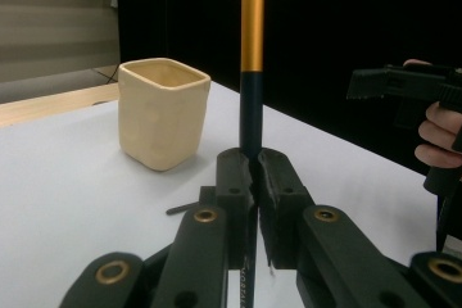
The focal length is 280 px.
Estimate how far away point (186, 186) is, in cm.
32.5
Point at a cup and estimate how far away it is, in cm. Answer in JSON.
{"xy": [166, 128], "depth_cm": 29.7}
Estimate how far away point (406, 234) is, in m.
0.333
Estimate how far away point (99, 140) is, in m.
0.362
